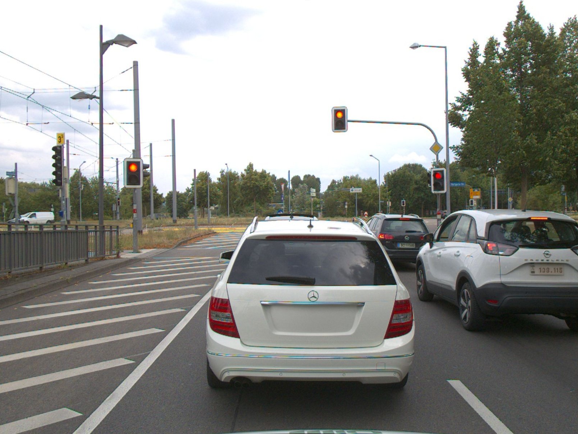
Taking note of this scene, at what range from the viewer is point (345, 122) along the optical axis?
24063mm

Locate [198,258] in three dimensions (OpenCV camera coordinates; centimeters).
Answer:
(-290, 127, 1872)

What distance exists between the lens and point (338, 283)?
4267 mm

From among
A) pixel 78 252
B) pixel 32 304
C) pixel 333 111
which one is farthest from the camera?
pixel 333 111

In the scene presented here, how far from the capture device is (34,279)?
11642 mm

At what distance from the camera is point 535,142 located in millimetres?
29526

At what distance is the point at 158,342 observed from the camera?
6.93 meters

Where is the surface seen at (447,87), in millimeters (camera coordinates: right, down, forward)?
(8248, -6418, 30192)

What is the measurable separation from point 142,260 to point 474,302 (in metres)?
12.5

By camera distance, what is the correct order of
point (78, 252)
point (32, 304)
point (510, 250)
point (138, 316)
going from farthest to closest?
point (78, 252) → point (32, 304) → point (138, 316) → point (510, 250)

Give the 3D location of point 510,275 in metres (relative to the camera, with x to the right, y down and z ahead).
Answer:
(2.79, 0.69, 7.28)

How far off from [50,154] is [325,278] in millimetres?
18550

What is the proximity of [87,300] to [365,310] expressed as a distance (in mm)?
7137

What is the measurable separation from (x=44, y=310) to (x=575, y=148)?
3362 centimetres

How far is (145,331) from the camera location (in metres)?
7.53

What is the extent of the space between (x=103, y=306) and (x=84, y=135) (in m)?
13.0

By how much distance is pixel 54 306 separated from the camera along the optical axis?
9.45 m

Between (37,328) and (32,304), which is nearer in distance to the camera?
(37,328)

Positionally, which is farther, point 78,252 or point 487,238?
point 78,252

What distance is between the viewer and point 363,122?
80.0 feet

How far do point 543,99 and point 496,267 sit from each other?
2718 cm

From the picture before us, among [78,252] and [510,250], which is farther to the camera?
[78,252]

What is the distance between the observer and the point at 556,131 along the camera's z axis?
1192 inches
